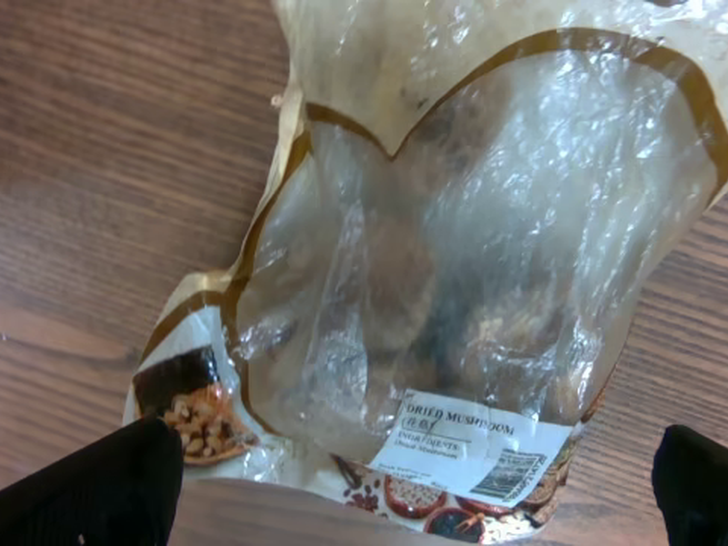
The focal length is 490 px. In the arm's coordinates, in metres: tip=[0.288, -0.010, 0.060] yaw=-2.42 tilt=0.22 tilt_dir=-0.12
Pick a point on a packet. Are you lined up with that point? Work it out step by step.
Packet: at (517, 135)
Where the gripper would land: (428, 368)
Error right in the image ≈ 0.019 m
Error up in the image ≈ 0.058 m
Image right, in the arm's axes = (cos(yaw), sin(yaw)) = (cos(-2.42), sin(-2.42)) = (-0.751, -0.661)
Image up, in the arm's axes = (-sin(yaw), cos(yaw)) = (0.661, -0.751)
Move = error right * image right + error up * image up = 0.019 * (-0.751, -0.661) + 0.058 * (0.661, -0.751) = (0.024, -0.056) m
Goal = tip + move = (0.288, -0.010) + (0.024, -0.056) = (0.312, -0.066) m
Length of the move = sqrt(0.024^2 + (-0.056)^2) = 0.061 m
Lined up (within 0.02 m)? 0.061 >= 0.02, so no
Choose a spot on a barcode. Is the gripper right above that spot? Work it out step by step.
Barcode: at (510, 476)
Where the gripper would land: (428, 368)
Error right in the image ≈ 0.023 m
Error up in the image ≈ -0.036 m
Image right, in the arm's axes = (cos(yaw), sin(yaw)) = (cos(-2.42), sin(-2.42)) = (-0.751, -0.661)
Image up, in the arm's axes = (-sin(yaw), cos(yaw)) = (0.661, -0.751)
Move = error right * image right + error up * image up = 0.023 * (-0.751, -0.661) + (-0.036) * (0.661, -0.751) = (-0.041, 0.012) m
Goal = tip + move = (0.288, -0.010) + (-0.041, 0.012) = (0.247, 0.002) m
Length of the move = sqrt((-0.041)^2 + 0.012^2) = 0.043 m
Lined up (within 0.02 m)? 0.043 >= 0.02, so no
